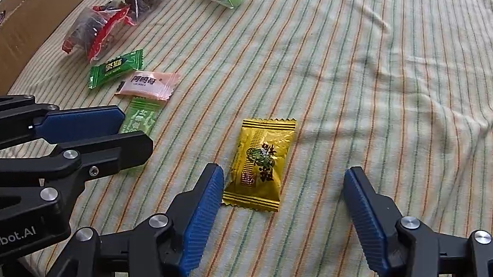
* **front-most of the yellow snack packet, the striped cloth:** the yellow snack packet
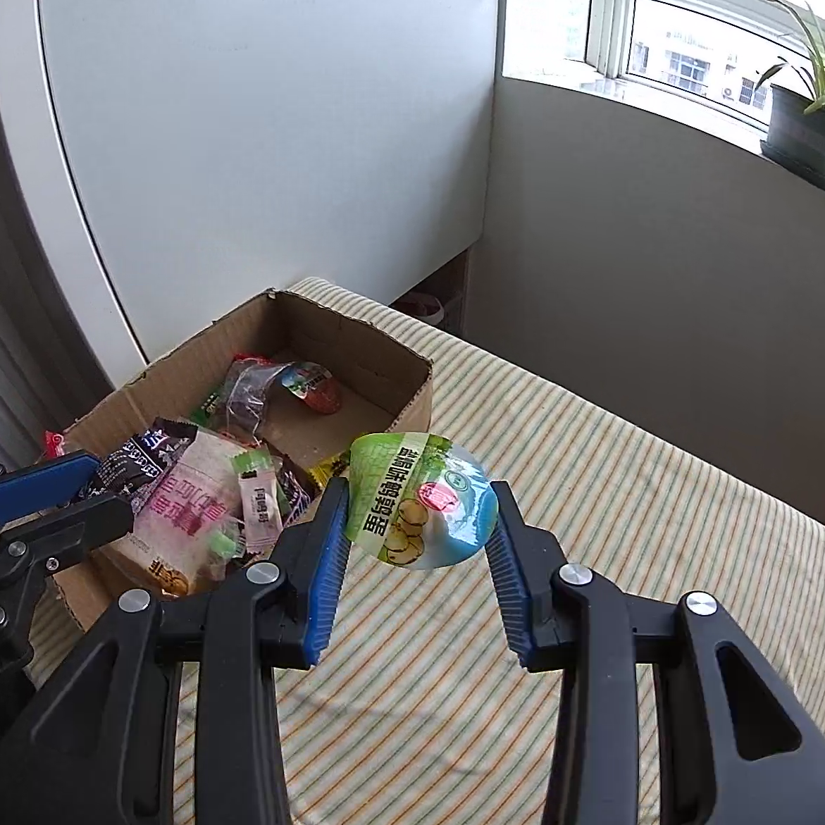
* **front-most of the round green-blue snack pack, the cardboard box at pixel (385,379):** the round green-blue snack pack
